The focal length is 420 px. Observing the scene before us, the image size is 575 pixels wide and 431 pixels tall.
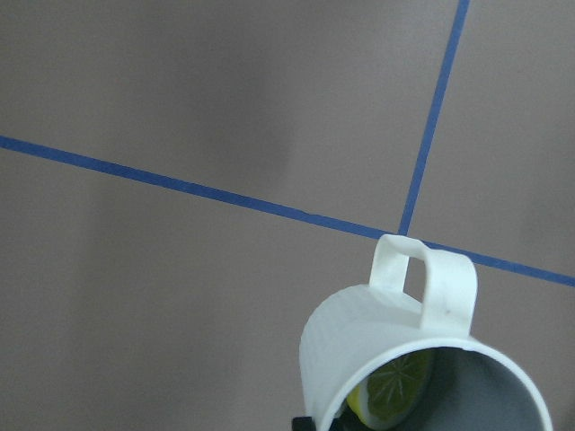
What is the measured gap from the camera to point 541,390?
17.82 inches

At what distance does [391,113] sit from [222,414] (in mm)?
330

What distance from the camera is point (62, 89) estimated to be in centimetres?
35.0

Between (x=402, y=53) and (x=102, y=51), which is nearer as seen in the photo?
(x=102, y=51)

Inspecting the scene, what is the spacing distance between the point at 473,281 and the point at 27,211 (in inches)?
14.02

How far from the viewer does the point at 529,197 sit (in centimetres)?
42.2

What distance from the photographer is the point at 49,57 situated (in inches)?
13.62

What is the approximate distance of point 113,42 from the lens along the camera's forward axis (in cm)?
35.1

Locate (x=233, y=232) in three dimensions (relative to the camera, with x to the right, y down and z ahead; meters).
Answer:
(-0.050, 0.013, 0.384)

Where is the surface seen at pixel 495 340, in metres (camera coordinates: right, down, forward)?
(0.217, 0.129, 0.437)

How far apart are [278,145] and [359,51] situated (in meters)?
0.113

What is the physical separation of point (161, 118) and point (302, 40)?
14.2 centimetres

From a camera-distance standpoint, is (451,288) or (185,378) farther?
(185,378)

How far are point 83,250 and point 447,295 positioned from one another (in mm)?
319

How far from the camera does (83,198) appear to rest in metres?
0.363

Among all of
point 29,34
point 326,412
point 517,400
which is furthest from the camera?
point 29,34

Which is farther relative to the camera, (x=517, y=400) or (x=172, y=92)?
(x=172, y=92)

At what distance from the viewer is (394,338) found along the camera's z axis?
0.154 m

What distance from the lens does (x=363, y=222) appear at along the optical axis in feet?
1.315

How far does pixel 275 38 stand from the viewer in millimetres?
369

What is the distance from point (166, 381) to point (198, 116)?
0.810ft

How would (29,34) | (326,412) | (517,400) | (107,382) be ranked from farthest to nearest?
1. (107,382)
2. (29,34)
3. (517,400)
4. (326,412)

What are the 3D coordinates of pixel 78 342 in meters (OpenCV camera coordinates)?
(-0.189, 0.113, 0.377)
